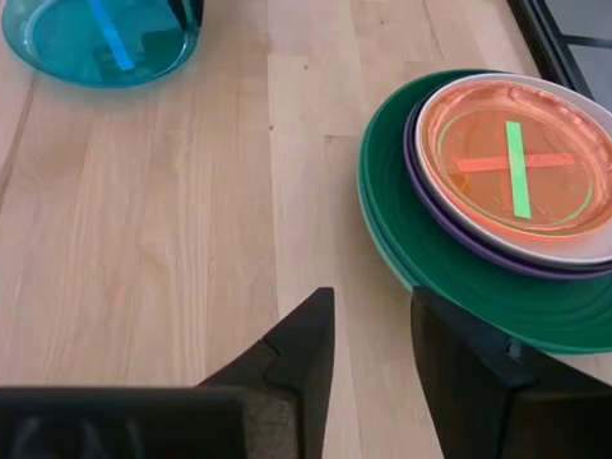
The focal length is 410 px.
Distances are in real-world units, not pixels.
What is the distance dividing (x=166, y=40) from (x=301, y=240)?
24.2 centimetres

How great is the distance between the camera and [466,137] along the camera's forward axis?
12.65 inches

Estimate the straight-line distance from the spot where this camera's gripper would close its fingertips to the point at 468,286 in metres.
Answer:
0.178

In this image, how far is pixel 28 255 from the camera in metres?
0.286

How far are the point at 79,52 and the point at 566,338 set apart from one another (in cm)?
44.5

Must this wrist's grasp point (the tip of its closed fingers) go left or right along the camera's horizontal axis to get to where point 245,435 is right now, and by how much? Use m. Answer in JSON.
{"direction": "left", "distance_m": 0.022}

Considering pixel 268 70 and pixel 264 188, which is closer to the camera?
pixel 264 188

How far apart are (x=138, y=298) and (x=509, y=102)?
329 mm

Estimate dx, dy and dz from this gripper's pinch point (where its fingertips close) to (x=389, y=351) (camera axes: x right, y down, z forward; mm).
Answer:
(41, 66, 175)

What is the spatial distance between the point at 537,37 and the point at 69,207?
509 mm

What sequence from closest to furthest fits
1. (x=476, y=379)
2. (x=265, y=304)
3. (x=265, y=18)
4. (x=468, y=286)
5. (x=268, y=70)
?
(x=476, y=379) < (x=468, y=286) < (x=265, y=304) < (x=268, y=70) < (x=265, y=18)

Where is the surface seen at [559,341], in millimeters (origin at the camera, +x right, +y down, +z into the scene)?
(152, 67, 238)

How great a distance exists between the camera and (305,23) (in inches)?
17.22

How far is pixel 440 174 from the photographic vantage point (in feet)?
0.943

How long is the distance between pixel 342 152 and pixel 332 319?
0.936 feet

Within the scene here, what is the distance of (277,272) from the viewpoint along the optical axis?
0.301 metres

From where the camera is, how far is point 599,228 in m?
0.269

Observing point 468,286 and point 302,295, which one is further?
point 302,295

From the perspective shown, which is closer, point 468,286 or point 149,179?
point 468,286

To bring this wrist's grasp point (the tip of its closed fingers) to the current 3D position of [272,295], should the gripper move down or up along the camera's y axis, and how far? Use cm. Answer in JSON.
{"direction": "down", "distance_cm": 2.7}

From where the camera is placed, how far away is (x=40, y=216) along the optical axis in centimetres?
30.0

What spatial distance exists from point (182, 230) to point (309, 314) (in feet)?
0.787

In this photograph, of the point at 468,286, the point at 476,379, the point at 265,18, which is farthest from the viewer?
the point at 265,18

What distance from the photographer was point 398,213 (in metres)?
0.285

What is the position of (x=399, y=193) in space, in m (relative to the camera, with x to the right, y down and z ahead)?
(0.068, -0.026, 0.295)

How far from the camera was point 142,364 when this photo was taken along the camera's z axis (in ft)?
0.862

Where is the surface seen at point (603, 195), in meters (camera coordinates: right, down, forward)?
(0.220, -0.025, 0.290)
